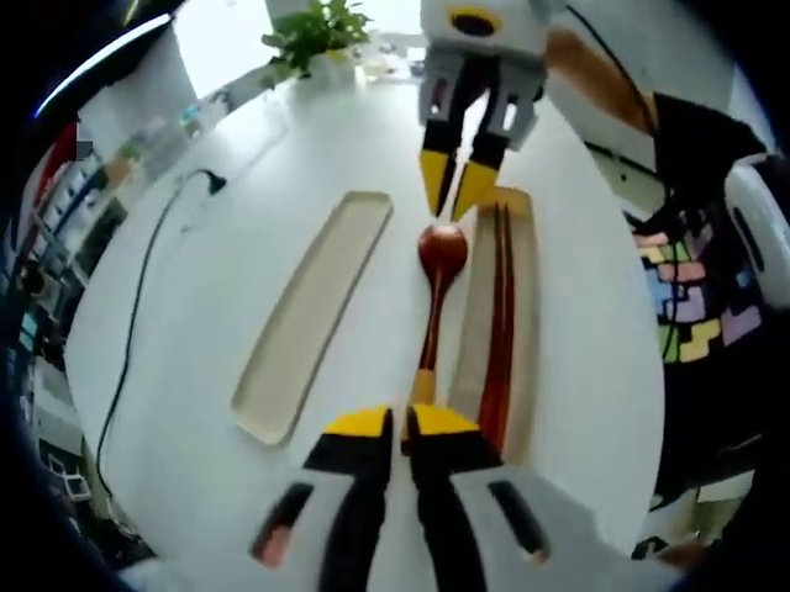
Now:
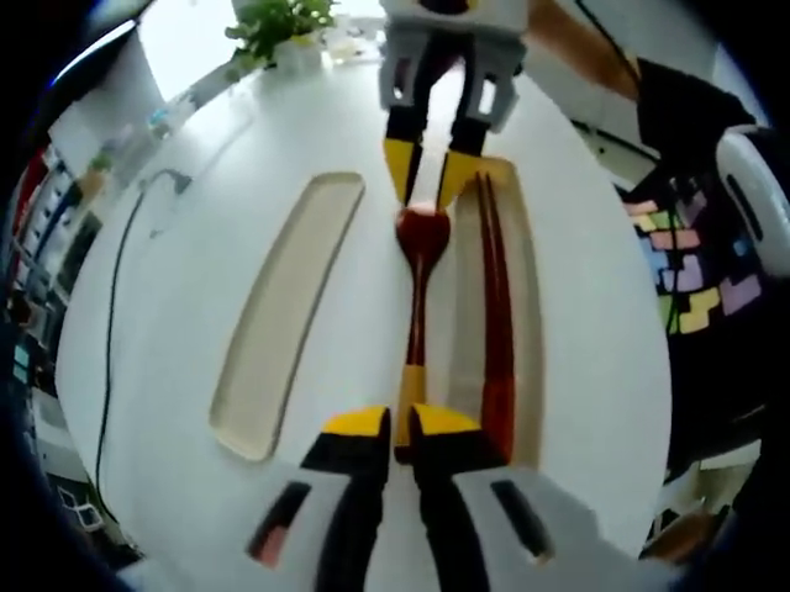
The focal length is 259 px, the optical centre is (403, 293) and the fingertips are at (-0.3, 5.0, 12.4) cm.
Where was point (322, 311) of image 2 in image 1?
[347, 319]
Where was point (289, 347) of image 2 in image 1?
[313, 347]
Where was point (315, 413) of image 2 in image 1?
[332, 407]
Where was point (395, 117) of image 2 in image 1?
[431, 130]
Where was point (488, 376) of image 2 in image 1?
[487, 383]
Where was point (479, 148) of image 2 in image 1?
[498, 162]
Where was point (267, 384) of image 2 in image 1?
[290, 378]
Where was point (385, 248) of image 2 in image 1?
[408, 269]
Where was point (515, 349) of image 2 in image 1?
[514, 360]
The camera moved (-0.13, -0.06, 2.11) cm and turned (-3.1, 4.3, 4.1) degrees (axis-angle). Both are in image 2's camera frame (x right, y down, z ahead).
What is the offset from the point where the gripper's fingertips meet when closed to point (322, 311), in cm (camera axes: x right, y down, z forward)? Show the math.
Same point in image 1: (347, 319)
Lens distortion: small
Corrected for the turn = (347, 319) rotated by (3.1, -4.3, -4.1) degrees = (328, 310)
Disparity in x = 328 - 322 = 6 px, too small to triangulate
Depth by eye: about 16.3 cm
Right of the camera = (x - centre x) * depth / focal length = (322 - 403) * 16.3 / 259 = -5.1 cm
Down from the camera = (y - centre y) * depth / focal length = (311 - 293) * 16.3 / 259 = 1.1 cm
From the fingertips = (right, down, depth) - fingertips = (-5.1, 1.1, 16.3) - (-0.3, 5.0, 12.4) = (-4.8, -3.9, 3.9) cm
Between the fingers? no
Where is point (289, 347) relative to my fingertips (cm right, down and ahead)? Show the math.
Same point in image 1: (313, 347)
Lens distortion: small
Corrected for the turn = (313, 347) rotated by (3.1, -4.3, -4.1) degrees = (295, 341)
Disparity in x = 295 - 289 = 6 px, too small to triangulate
Depth by eye: about 15.3 cm
Right of the camera: about -7.3 cm
Down from the camera: about 3.5 cm
From the fingertips = (right, down, depth) - fingertips = (-7.3, 3.5, 15.3) - (-0.3, 5.0, 12.4) = (-7.0, -1.5, 2.9) cm
Between the fingers? no
